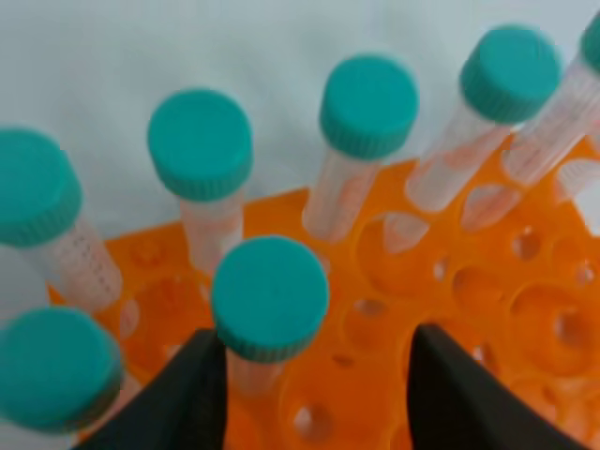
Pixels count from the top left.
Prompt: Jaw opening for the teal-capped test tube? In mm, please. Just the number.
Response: 18

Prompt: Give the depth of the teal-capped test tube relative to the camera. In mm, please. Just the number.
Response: 89

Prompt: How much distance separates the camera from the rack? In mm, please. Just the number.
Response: 183

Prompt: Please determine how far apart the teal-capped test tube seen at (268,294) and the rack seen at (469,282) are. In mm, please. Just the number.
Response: 111

